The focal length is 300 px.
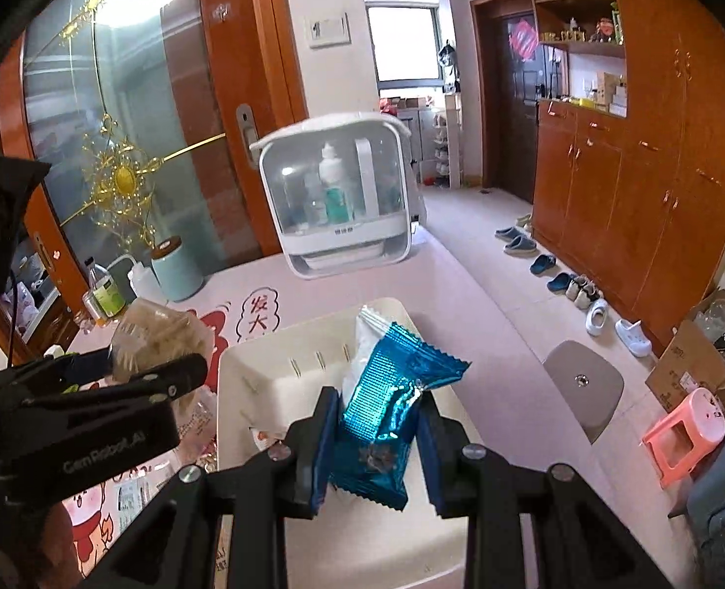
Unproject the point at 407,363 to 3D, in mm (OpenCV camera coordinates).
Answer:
(17, 25, 108)

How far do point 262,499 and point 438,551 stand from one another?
0.27 meters

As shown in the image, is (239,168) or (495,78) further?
(495,78)

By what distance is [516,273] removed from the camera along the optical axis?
1708mm

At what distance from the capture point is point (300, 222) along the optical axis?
1.794 ft

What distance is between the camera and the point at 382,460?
0.10 m

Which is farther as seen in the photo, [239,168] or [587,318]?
[587,318]

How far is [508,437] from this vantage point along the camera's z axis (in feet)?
0.96

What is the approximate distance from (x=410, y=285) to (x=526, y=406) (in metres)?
0.30

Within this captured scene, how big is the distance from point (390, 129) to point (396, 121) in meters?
0.02

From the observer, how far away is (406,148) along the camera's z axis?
482 millimetres

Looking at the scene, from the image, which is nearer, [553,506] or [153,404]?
[553,506]

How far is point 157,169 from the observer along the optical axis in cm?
57.2

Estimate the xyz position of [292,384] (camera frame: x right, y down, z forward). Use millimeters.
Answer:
(-101, 126, 407)

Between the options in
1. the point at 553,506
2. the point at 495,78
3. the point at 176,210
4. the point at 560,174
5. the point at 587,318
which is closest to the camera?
the point at 553,506

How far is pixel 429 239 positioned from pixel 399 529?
0.58 m

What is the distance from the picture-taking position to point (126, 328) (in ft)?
0.48

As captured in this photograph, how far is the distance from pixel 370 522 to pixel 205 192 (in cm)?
75.4

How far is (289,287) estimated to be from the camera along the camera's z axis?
23.90 inches

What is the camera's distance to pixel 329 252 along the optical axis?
573 mm

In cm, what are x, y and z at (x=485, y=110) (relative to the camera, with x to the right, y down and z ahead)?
(120.2, -188.2, 245.1)

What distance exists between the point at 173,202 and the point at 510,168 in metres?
3.06

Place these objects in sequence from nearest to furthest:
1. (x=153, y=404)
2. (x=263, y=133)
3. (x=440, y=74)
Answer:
1. (x=153, y=404)
2. (x=263, y=133)
3. (x=440, y=74)
